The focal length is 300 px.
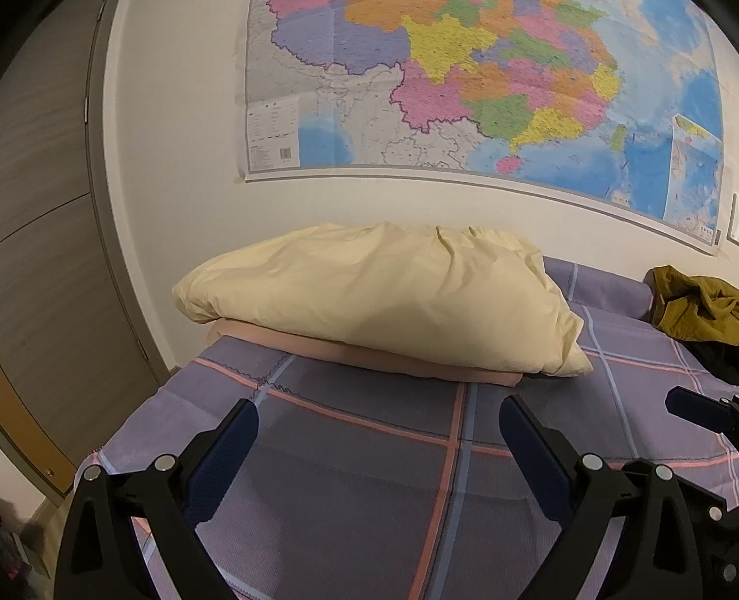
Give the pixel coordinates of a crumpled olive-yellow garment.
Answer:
(707, 307)

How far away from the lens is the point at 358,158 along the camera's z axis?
0.443 m

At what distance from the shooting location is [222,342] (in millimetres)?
284

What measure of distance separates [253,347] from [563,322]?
291 mm

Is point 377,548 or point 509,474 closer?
point 377,548

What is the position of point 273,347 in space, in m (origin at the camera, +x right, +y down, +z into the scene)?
(-0.093, 0.045, 0.275)

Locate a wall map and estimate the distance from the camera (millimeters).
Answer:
(473, 78), 317 millimeters

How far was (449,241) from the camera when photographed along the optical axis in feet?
1.023

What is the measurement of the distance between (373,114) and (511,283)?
33.5 centimetres

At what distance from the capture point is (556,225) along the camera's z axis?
0.366 m

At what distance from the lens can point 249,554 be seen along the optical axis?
0.114 metres

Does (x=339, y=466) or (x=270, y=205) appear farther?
(x=270, y=205)

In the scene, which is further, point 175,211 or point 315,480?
point 175,211

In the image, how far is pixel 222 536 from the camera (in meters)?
0.122

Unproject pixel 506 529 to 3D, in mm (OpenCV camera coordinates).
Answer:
(79, 132, 121)

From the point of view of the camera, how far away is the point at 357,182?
1.519 ft

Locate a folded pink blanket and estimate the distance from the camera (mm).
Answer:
(366, 351), 244 mm

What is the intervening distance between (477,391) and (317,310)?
14.7cm

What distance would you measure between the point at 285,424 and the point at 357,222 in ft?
1.217

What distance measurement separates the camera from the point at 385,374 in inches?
9.64
